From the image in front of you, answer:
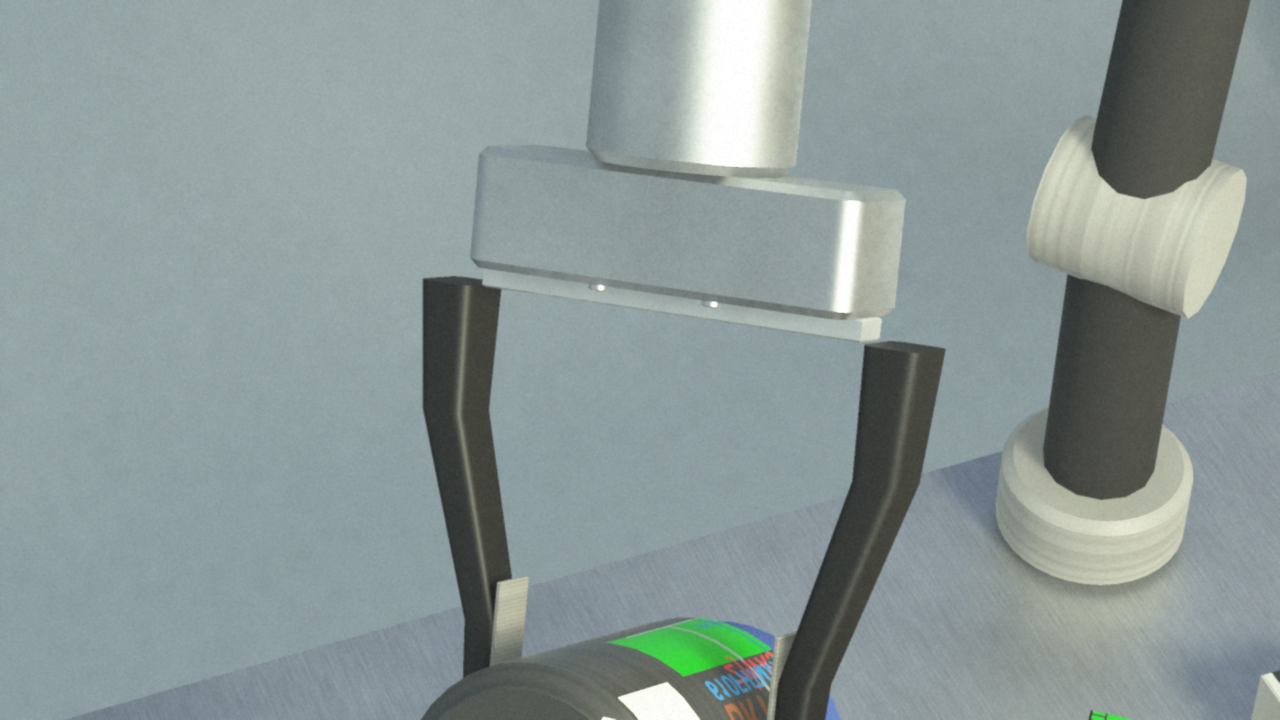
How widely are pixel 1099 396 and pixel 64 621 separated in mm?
1170

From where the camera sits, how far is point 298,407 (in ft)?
7.871

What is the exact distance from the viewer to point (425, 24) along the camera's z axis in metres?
2.729

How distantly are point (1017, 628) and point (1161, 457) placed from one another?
89 mm

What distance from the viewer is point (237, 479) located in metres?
2.345

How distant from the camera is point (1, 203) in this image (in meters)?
2.558

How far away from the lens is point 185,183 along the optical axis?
257.8 centimetres

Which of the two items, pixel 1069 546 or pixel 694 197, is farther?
pixel 1069 546

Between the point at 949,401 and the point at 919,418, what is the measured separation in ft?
5.147

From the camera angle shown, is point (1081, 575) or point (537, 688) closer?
point (537, 688)

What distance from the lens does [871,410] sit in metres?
0.850

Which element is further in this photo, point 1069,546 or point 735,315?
point 1069,546

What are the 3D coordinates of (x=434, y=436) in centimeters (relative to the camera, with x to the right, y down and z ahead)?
(-5.7, 2.1, 91.5)

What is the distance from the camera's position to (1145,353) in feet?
3.984

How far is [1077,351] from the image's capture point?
1.223 meters

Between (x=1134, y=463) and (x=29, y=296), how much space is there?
1387 mm

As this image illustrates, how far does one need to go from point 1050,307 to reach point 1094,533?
1.244m

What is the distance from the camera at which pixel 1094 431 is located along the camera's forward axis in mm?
1242

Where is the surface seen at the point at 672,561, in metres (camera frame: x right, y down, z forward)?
(0.013, 0.078, 1.286)

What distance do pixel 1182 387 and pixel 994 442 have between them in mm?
154

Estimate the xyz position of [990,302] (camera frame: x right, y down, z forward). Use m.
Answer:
(0.263, -0.043, 2.493)
